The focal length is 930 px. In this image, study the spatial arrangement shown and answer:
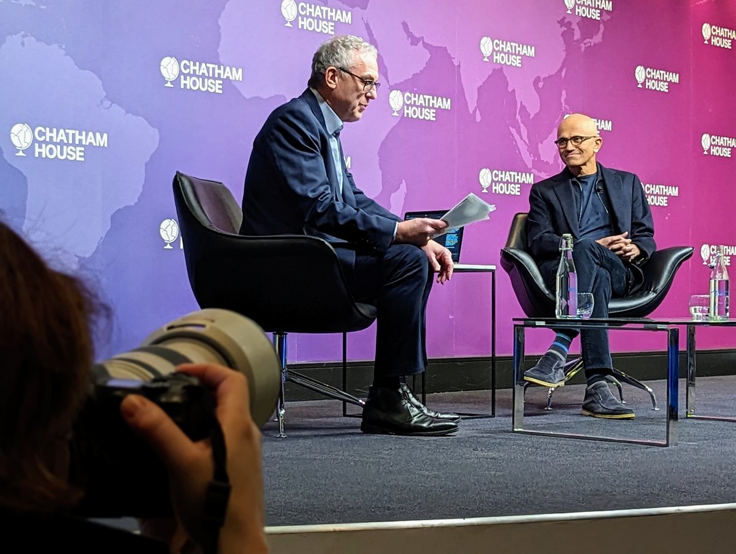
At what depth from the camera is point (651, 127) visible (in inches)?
228

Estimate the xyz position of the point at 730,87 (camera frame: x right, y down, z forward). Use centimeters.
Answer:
(244, -128, 624)

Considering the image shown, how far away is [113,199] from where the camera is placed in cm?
368

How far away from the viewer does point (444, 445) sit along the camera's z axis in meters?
2.82

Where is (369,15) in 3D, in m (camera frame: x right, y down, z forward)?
(0.01, -1.27, 4.48)

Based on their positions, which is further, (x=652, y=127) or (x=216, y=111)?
(x=652, y=127)

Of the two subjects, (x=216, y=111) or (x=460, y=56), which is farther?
(x=460, y=56)

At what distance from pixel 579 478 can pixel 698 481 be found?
0.92ft

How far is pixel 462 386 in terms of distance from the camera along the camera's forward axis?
4.84 meters

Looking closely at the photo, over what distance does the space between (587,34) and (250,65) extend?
2357mm

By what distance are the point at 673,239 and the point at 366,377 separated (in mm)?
2517

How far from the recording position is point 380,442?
2.86m

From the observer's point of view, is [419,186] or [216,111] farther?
[419,186]

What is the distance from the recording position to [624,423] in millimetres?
3471

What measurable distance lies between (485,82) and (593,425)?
7.45 ft

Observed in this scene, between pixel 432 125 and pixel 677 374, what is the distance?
228 cm

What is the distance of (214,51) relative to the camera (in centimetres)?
395

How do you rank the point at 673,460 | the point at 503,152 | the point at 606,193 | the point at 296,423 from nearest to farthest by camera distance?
the point at 673,460, the point at 296,423, the point at 606,193, the point at 503,152

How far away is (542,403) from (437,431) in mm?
1358

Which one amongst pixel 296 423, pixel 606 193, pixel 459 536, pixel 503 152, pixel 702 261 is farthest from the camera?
pixel 702 261

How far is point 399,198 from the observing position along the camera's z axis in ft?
15.2

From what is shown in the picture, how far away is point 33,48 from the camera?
3465 mm

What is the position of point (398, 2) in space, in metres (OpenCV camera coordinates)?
(0.15, -1.37, 4.60)
